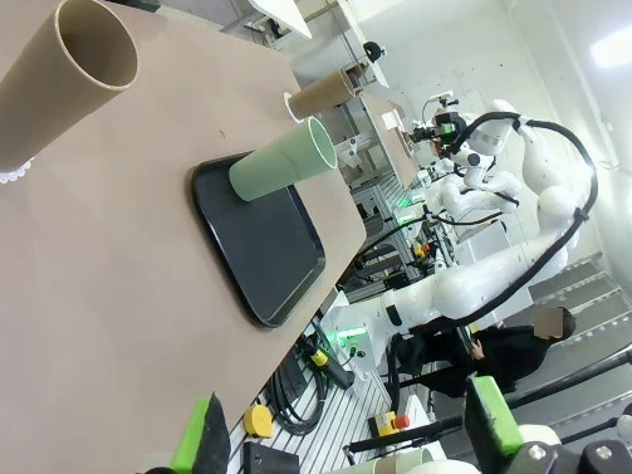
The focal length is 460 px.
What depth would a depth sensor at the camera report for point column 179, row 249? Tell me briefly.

Somewhere near 0.54 metres.

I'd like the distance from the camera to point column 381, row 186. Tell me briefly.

It's roughly 2.87 metres from the lens.

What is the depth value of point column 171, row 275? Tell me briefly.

0.51 metres or so.

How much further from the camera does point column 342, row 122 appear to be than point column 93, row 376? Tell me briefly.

About 4.30 metres.

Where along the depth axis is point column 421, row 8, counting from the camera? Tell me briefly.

3.98 metres, roughly.

